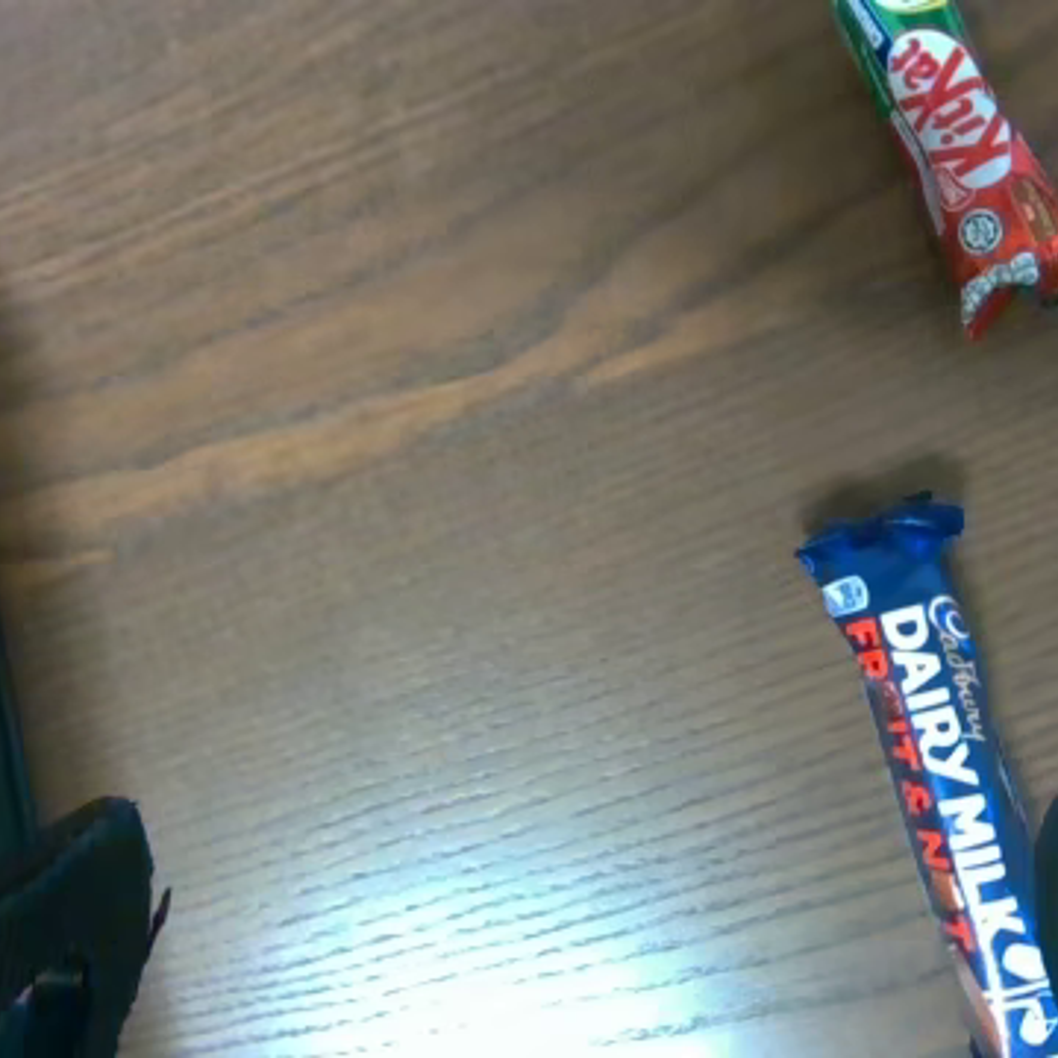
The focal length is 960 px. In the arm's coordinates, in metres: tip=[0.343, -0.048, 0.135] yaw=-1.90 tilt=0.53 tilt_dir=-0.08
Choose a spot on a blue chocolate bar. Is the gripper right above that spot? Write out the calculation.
Blue chocolate bar: at (871, 559)
Spot straight below the gripper: (667, 711)
Offset right in the picture ~ 0.047 m
Offset up in the picture ~ 0.037 m
Picture right, in the arm's axes = (cos(yaw), sin(yaw)) = (cos(-1.90), sin(-1.90)) = (-0.323, -0.946)
Picture up, in the arm's axes = (-sin(yaw), cos(yaw)) = (0.946, -0.323)
Move = offset right * picture right + offset up * picture up = 0.047 * (-0.323, -0.946) + 0.037 * (0.946, -0.323) = (0.020, -0.056) m
Goal = tip + move = (0.343, -0.048) + (0.020, -0.056) = (0.363, -0.104) m
Distance to move = sqrt(0.020**2 + (-0.056)**2) = 0.059 m
Lined up (within 0.02 m)? 0.059 >= 0.02, so no
